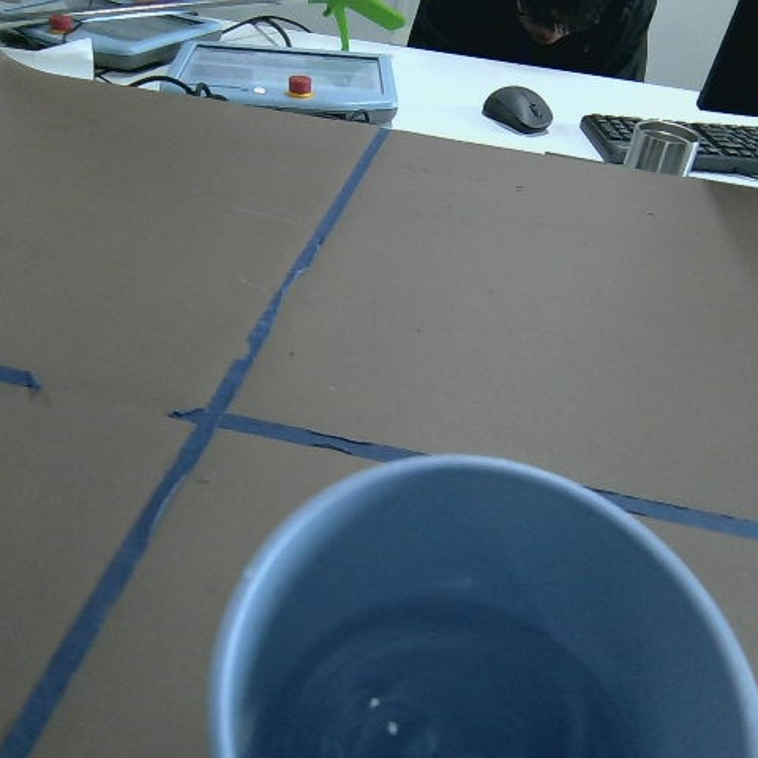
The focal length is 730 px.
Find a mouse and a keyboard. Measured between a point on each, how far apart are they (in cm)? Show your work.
Mouse: pixel (517, 109), depth ≈ 96.4 cm
Keyboard: pixel (757, 146), depth ≈ 94.5 cm
Gap across the image ≈ 31.3 cm
Depth gap = 96.4 - 94.5 = 1.9 cm
Distance = sqrt(gap across the image^2 + depth gap^2) = sqrt(31.3^2 + 1.9^2) = 31.4 cm
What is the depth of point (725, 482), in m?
0.330
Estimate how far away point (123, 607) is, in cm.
25.2
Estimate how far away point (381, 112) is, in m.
0.910
